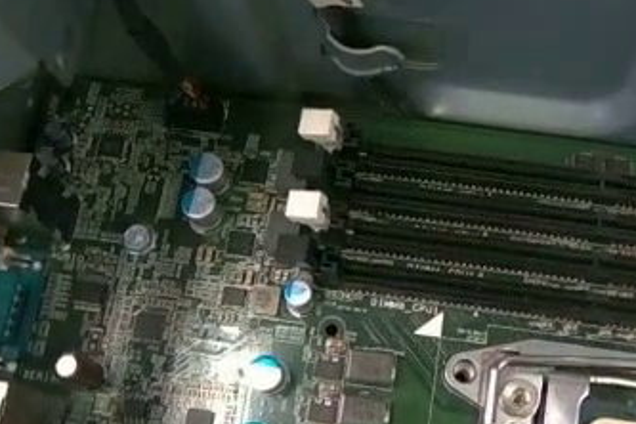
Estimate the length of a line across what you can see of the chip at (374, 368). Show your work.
Physical span ~ 1.1 cm
Edges: (348, 366), (396, 370)
Apparent span = sqrt((396 - 348)**2 + (370 - 366)**2) = 48 px
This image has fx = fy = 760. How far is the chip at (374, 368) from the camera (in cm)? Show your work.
Depth = focal length * physical span / apparent span = 760 * 1.1 / 48 = 17.4 cm
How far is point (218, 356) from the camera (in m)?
0.177
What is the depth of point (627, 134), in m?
0.188
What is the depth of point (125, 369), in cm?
17.6
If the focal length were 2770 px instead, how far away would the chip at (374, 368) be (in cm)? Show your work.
Depth = focal length * physical span / apparent span = 2770 * 1.1 / 48 = 63.5 cm
